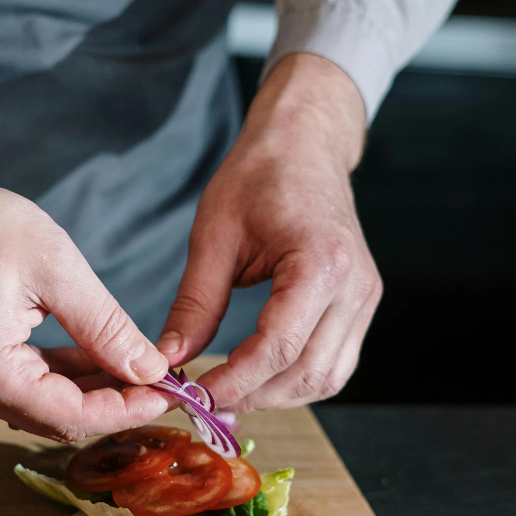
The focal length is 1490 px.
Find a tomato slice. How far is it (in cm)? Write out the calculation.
Pixel: (125, 458)
Edge pixels: (66, 478), (189, 435)
Size in the image = sqrt((189 - 66)^2 + (478 - 435)^2) = 130 px
True size ≈ 6.1 cm
Distance from the camera = focal length * true size / size in the image = 1490 * 6.1 / 130 = 69.9 cm
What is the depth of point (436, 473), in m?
0.774
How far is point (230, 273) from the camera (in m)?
0.705
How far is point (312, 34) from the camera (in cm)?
75.7
